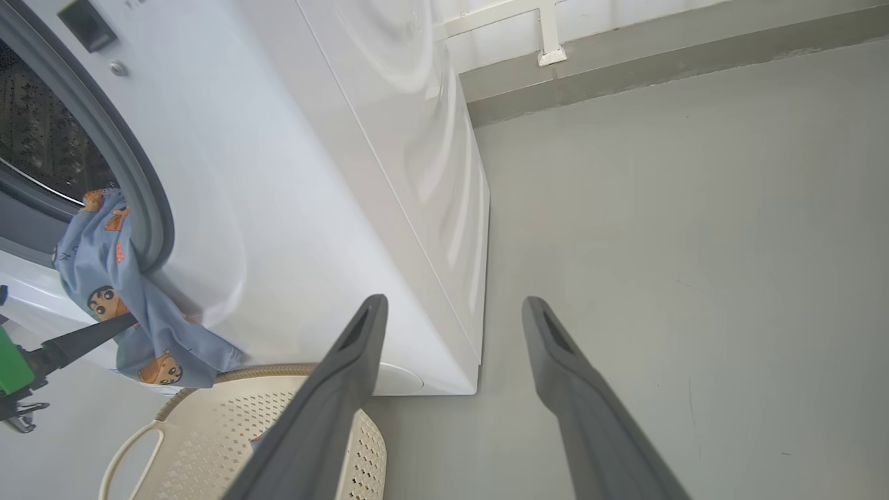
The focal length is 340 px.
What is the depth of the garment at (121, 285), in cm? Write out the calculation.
Actual size ≈ 21.2 cm
Edges: (72, 218), (198, 387)
Size in the image = √((198 - 72)² + (387 - 218)²) = 211 px
Depth = focal length · actual size / size in the image = 340 · 21.2 / 211 = 34.2 cm
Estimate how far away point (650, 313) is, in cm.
42.7
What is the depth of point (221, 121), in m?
0.17
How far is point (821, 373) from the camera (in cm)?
32.2
